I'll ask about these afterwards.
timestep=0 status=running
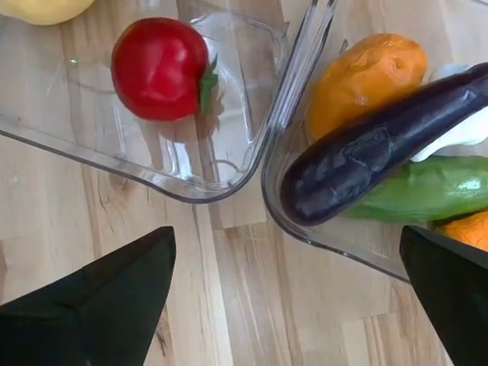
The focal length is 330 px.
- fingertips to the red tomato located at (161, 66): 15.9 centimeters
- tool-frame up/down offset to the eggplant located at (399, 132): 1.8 centimeters up
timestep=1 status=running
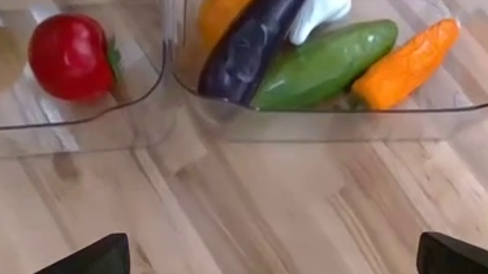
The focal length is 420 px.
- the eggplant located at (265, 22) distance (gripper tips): 23.4 centimeters
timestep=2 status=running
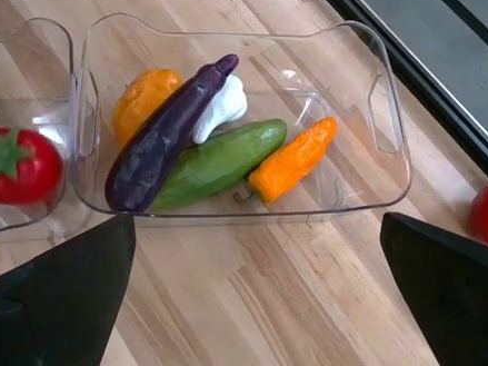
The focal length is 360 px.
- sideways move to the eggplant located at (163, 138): 6.5 centimeters left
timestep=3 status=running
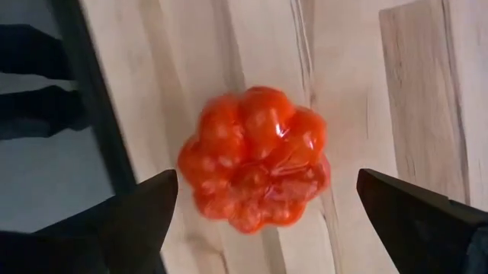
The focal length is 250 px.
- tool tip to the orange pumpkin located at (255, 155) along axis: 1.0 centimeters
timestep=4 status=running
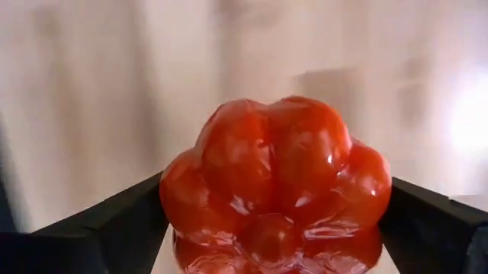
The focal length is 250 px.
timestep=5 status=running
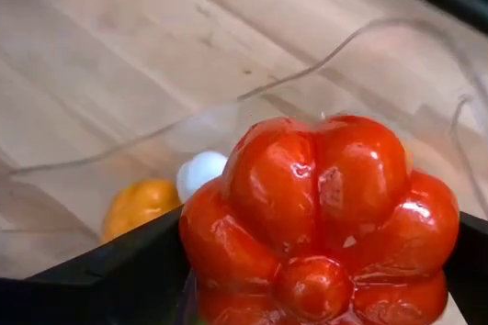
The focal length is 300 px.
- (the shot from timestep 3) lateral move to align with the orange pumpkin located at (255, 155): 0.7 centimeters left
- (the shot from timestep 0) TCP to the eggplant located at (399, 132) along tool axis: 9.1 centimeters
